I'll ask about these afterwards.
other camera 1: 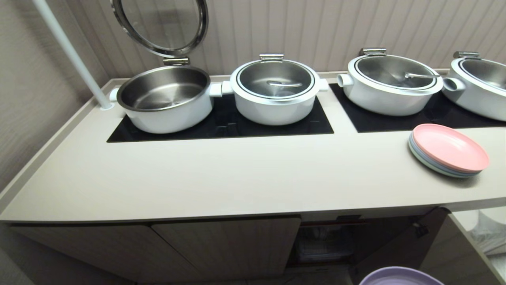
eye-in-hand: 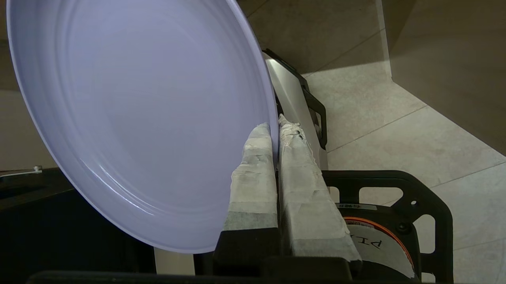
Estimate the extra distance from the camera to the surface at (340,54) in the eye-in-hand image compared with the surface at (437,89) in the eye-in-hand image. 48.5 cm
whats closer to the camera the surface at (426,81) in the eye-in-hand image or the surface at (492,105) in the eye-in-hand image the surface at (492,105) in the eye-in-hand image
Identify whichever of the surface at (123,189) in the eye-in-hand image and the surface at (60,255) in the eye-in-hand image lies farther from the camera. the surface at (60,255) in the eye-in-hand image
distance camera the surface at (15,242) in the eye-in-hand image 22.0 cm
